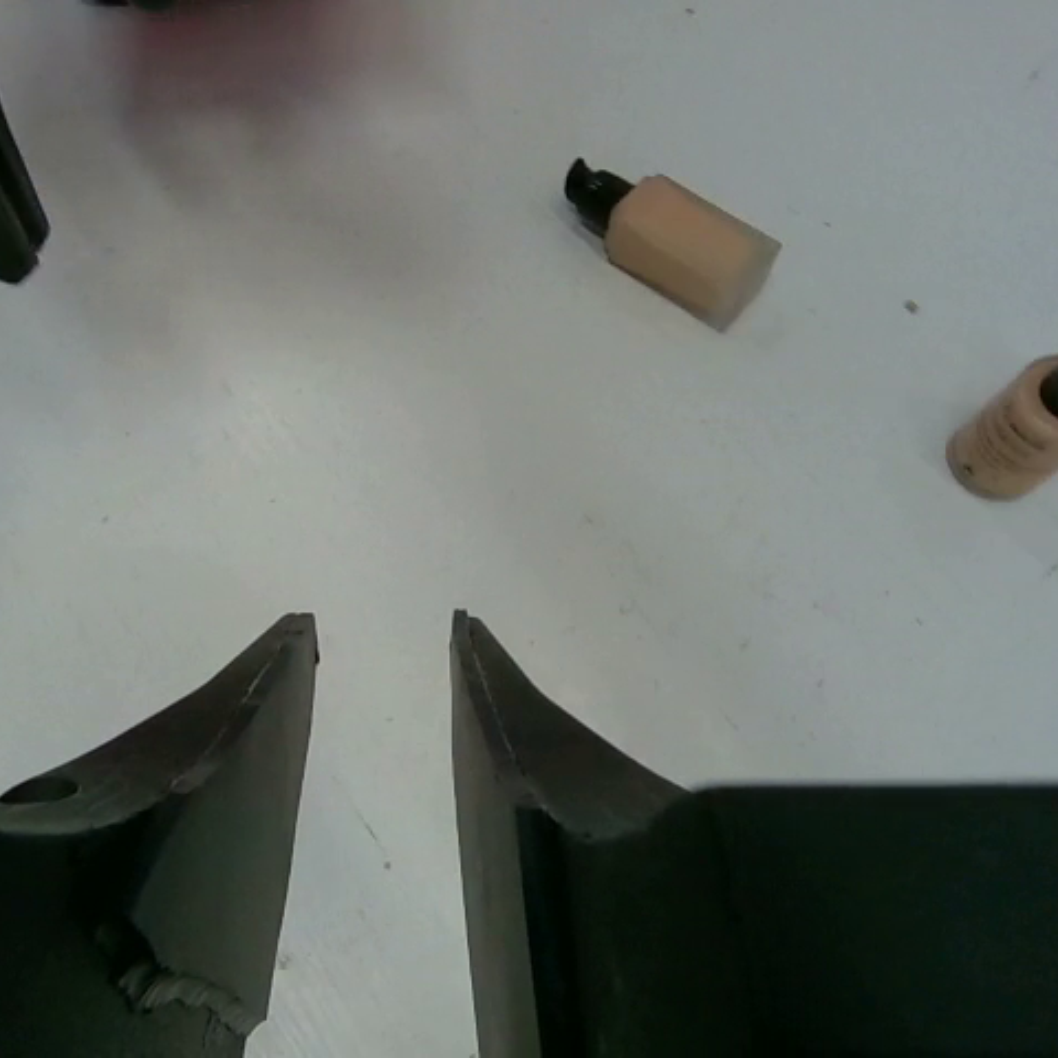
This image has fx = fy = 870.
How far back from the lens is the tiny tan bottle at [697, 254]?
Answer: 14.4 in
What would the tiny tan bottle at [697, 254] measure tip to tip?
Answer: 3.9 in
